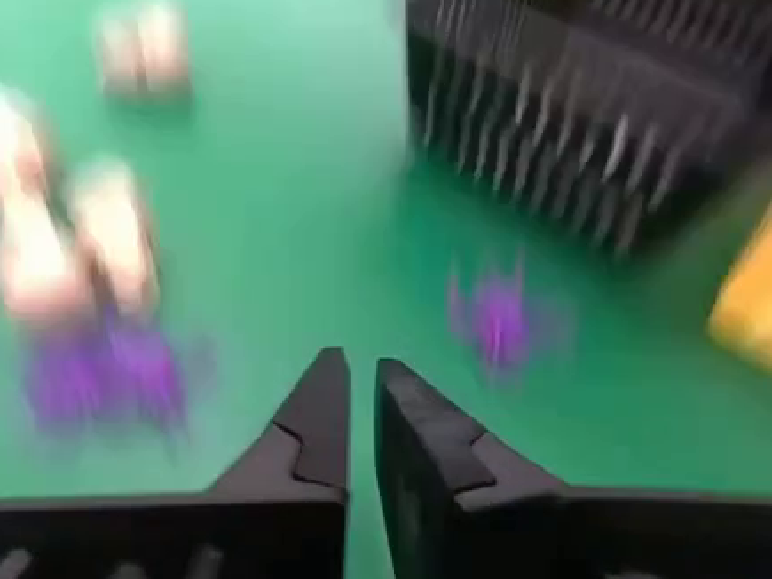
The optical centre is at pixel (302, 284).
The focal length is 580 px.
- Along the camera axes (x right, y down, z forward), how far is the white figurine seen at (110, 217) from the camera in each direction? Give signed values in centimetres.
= (-5.8, -2.0, 17.2)
